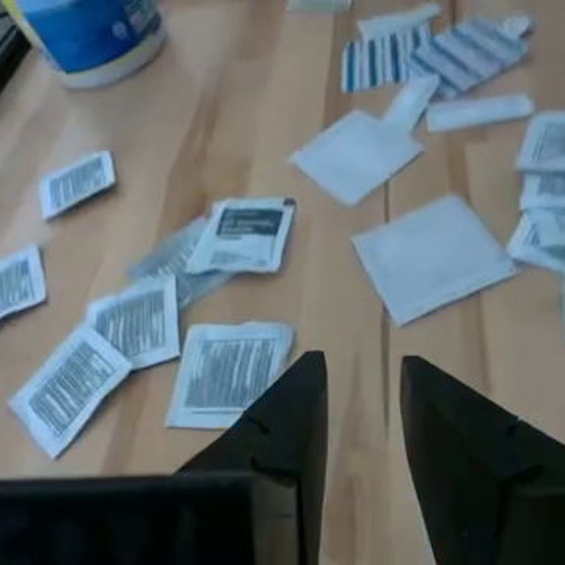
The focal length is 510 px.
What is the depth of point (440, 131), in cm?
30.4
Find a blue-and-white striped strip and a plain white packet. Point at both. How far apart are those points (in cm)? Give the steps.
Blue-and-white striped strip: pixel (374, 60), depth ≈ 35.8 cm
Plain white packet: pixel (433, 258), depth ≈ 25.4 cm
Offset across the image ≈ 14.7 cm
Depth offset = 35.8 - 25.4 = 10.4 cm
Distance = sqrt(offset across the image^2 + depth offset^2) = sqrt(14.7^2 + 10.4^2) = 18.0 cm
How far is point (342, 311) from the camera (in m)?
0.250
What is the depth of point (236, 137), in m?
0.347
